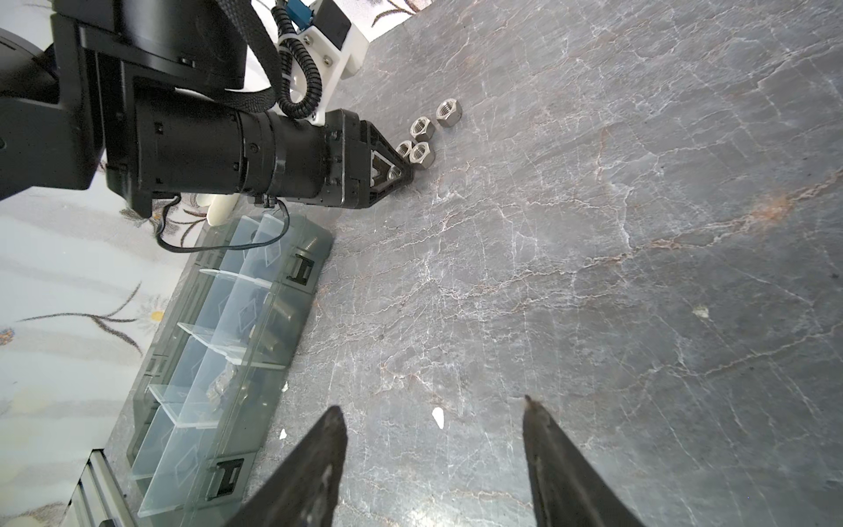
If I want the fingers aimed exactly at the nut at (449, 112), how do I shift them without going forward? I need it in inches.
right by 0.9 inches; up by 2.7 inches

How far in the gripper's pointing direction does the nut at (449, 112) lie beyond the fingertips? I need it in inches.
10.7 inches

